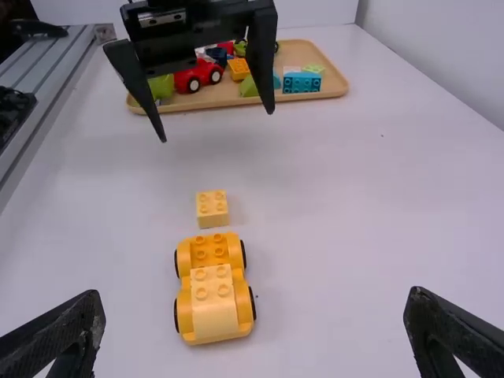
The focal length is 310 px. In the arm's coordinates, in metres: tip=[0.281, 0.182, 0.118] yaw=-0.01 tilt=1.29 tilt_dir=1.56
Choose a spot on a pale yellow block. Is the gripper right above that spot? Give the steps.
Pale yellow block: pixel (213, 289)
Going straight down, the gripper lands: below the picture
Error right in the picture: about -0.032 m
Error up in the picture: about 0.075 m
Picture right, in the arm's axes = (cos(yaw), sin(yaw)) = (cos(-0.01), sin(-0.01)) = (1.000, -0.010)
Picture up, in the arm's axes = (-sin(yaw), cos(yaw)) = (0.010, 1.000)
Move = error right * picture right + error up * picture up = -0.032 * (1.000, -0.010) + 0.075 * (0.010, 1.000) = (-0.031, 0.075) m
Goal = tip + move = (0.281, 0.182) + (-0.031, 0.075) = (0.250, 0.257) m
Distance to move = sqrt((-0.031)^2 + 0.075^2) = 0.081 m
Lined up (within 0.02 m)? 0.081 >= 0.02, so no
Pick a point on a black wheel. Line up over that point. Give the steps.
Black wheel: pixel (250, 293)
Going straight down, the gripper lands: below the picture
Error right in the picture: about -0.004 m
Error up in the picture: about 0.079 m
Picture right, in the arm's axes = (cos(yaw), sin(yaw)) = (cos(-0.01), sin(-0.01)) = (1.000, -0.010)
Picture up, in the arm's axes = (-sin(yaw), cos(yaw)) = (0.010, 1.000)
Move = error right * picture right + error up * picture up = -0.004 * (1.000, -0.010) + 0.079 * (0.010, 1.000) = (-0.003, 0.079) m
Goal = tip + move = (0.281, 0.182) + (-0.003, 0.079) = (0.278, 0.261) m
Distance to move = sqrt((-0.003)^2 + 0.079^2) = 0.079 m
Lined up to begin with (within 0.02 m)? 0.079 >= 0.02, so no
